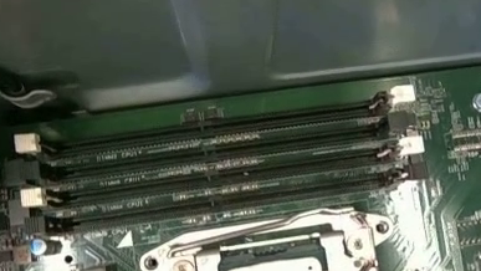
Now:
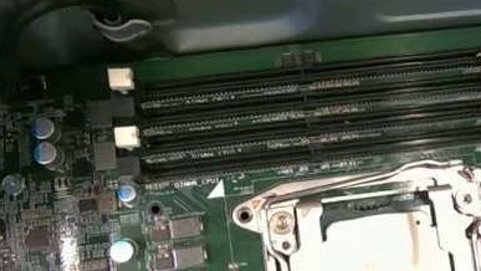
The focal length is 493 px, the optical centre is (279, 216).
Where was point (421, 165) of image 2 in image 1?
[316, 213]
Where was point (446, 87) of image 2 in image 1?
[340, 138]
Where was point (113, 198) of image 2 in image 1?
[28, 250]
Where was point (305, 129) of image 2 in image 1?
[206, 182]
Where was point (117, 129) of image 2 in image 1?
[23, 191]
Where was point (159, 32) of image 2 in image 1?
[71, 94]
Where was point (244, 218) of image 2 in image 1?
[151, 265]
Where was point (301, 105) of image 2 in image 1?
[203, 158]
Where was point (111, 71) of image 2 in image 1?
[17, 137]
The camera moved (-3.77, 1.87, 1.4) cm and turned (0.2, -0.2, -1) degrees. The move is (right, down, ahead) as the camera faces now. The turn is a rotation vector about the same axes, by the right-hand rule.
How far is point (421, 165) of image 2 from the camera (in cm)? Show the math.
In image 1: (316, 213)
Lens distortion: small
Without the rotation = (316, 213) rotated by (-0.2, 0.2, 1) degrees = (318, 215)
Shift in x = 318 - 421 = -103 px
Pixels from centre = 318 - 279 = 39 px
Depth = (focal length * move right - pixels from centre * move ahead) / shift = (493 * (-3.77) - 39 * 1.4) / (-103) = (-1858.61 - 54.6) / (-103) = -1913.21 / (-103) = 18.6 cm
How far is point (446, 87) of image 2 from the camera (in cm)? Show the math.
In image 1: (340, 138)
Lens distortion: small
Without the rotation = (340, 138) rotated by (-0.2, 0.2, 1) degrees = (343, 141)
Shift in x = 343 - 446 = -103 px
Pixels from centre = 343 - 279 = 64 px
Depth = (focal length * move right - pixels from centre * move ahead) / shift = (493 * (-3.77) - 64 * 1.4) / (-103) = (-1858.61 - 89.6) / (-103) = -1948.21 / (-103) = 18.9 cm
